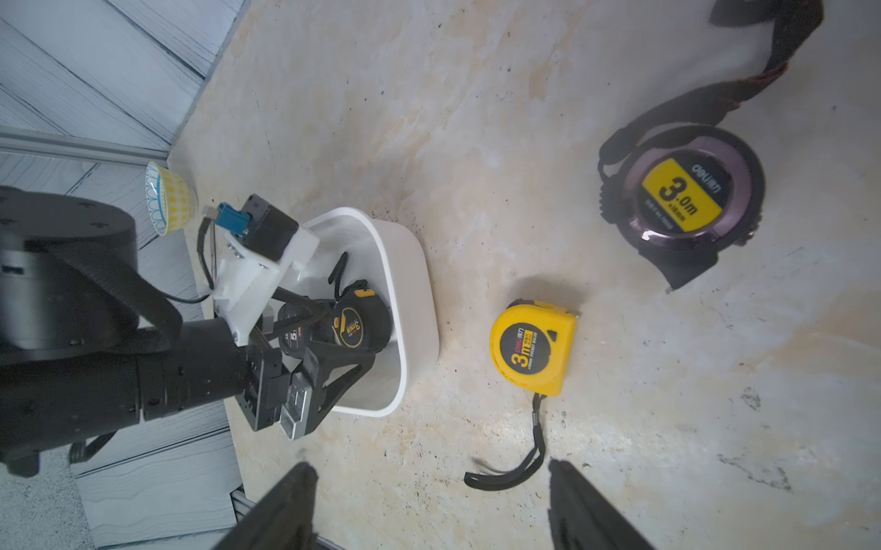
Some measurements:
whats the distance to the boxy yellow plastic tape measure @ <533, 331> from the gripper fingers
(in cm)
13.5
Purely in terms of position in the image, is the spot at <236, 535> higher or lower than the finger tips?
lower
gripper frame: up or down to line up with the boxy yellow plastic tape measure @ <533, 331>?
down
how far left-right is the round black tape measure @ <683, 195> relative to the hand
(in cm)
11.6 to the right
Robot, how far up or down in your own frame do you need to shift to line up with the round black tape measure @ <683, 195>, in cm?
6.1 up
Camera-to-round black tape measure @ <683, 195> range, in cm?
14.6
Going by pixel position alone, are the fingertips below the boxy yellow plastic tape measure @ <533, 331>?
yes
